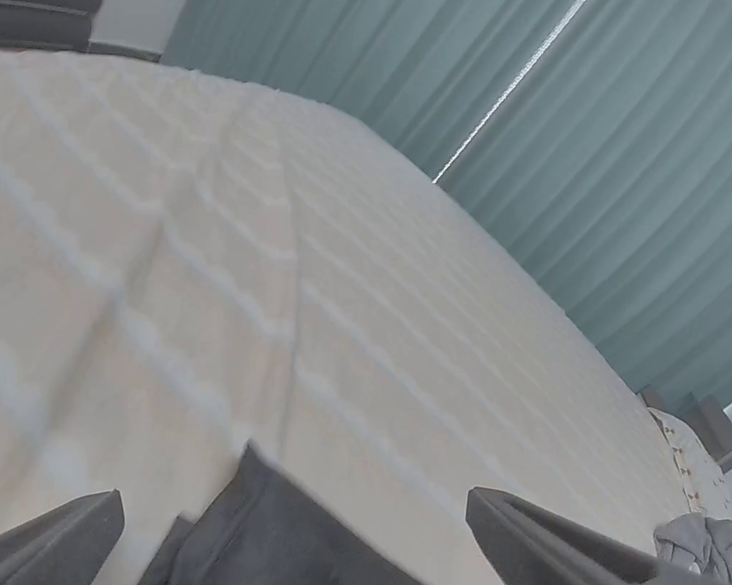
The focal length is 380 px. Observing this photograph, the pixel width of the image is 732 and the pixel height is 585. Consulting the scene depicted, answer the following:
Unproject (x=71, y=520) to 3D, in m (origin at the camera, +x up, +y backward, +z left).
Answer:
(-0.051, -0.058, 0.064)

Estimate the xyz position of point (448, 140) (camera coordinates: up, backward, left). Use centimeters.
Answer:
(60.7, -147.2, -34.2)

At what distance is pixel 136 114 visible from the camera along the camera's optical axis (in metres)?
0.336

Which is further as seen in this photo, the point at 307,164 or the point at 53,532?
the point at 307,164

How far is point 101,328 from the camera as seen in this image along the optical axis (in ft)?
0.519

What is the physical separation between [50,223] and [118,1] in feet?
6.972

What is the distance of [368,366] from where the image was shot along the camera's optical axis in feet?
0.953

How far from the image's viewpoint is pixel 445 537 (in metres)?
0.220

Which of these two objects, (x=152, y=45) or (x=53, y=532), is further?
(x=152, y=45)

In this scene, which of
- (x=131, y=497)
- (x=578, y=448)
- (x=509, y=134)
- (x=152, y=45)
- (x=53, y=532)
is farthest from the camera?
(x=152, y=45)

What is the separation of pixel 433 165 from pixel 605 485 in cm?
131.7

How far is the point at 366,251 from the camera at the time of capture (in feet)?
1.445

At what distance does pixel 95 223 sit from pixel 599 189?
1607 millimetres

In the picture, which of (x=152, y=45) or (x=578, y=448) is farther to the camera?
(x=152, y=45)

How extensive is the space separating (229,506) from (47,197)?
0.226m

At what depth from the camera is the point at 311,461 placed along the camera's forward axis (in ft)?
0.644

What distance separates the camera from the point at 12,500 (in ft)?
0.280

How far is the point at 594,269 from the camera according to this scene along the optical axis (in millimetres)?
1438

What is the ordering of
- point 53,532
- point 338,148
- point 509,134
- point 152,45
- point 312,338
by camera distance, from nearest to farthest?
point 53,532
point 312,338
point 338,148
point 509,134
point 152,45

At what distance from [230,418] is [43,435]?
0.303ft

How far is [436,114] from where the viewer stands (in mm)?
1453

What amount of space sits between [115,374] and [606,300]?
5.655ft

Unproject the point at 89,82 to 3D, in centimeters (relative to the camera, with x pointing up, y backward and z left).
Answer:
(24.2, -31.1, 29.2)
